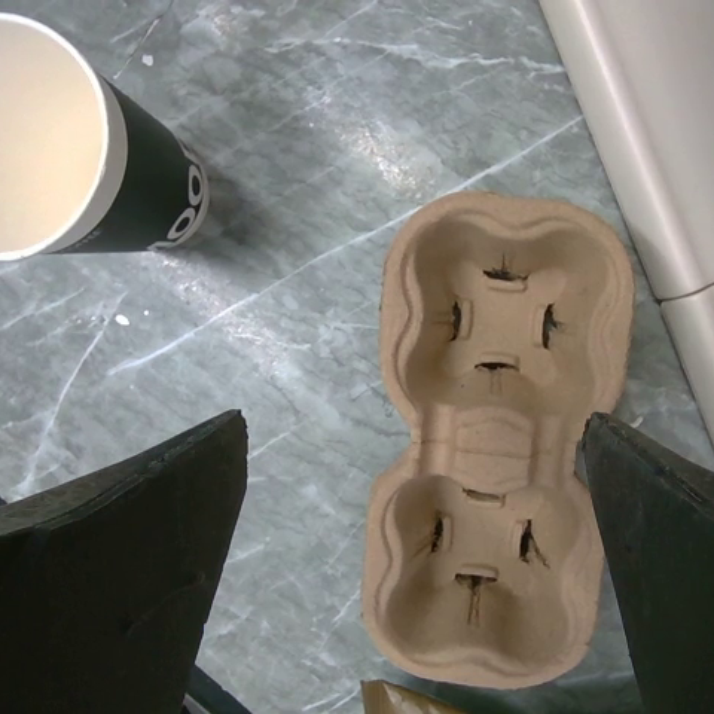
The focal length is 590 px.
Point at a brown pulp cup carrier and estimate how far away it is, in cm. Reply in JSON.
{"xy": [506, 316], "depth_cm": 28.5}
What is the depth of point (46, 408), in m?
0.338
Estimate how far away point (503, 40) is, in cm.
30.0
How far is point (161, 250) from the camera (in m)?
0.324
